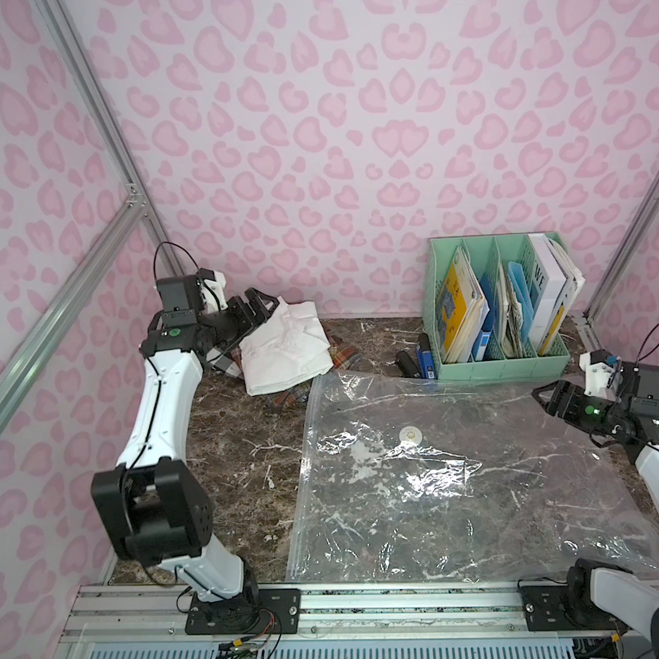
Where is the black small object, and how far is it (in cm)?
(405, 363), 109.5 cm
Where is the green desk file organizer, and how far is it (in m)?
(490, 303), 0.903 m
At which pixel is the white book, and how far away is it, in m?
(556, 281), 0.946 m
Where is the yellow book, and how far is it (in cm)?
(462, 306), 96.6 cm
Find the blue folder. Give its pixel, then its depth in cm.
(489, 288), 105.7 cm
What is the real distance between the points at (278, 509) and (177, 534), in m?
0.433
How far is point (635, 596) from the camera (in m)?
0.540
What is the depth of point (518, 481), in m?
0.911
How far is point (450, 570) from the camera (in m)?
0.796
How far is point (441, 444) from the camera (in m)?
0.966
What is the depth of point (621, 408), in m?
0.631
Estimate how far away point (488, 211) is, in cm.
102.5
